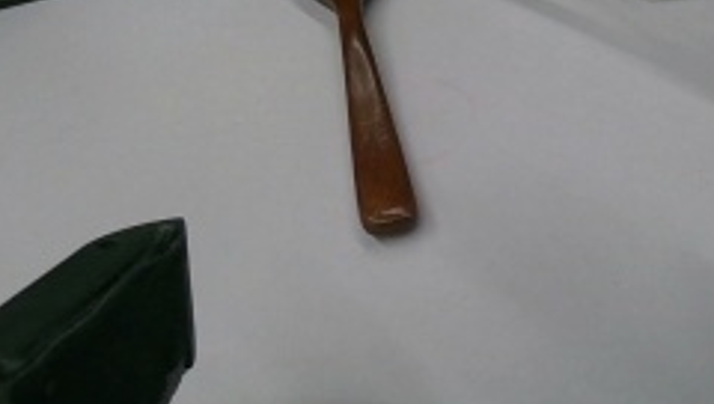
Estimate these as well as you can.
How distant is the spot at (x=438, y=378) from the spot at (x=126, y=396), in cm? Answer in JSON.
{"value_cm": 8}
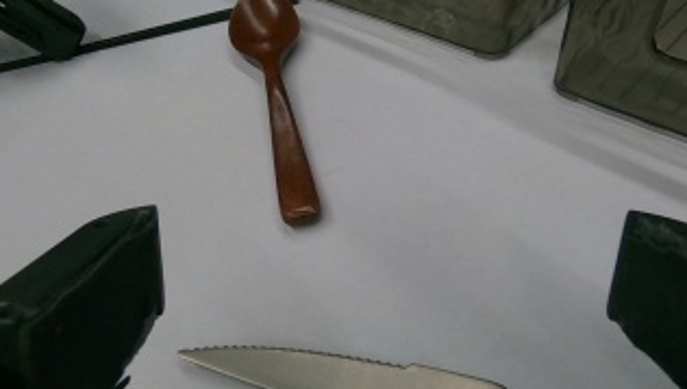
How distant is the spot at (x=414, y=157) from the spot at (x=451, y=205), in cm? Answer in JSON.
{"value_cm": 3}
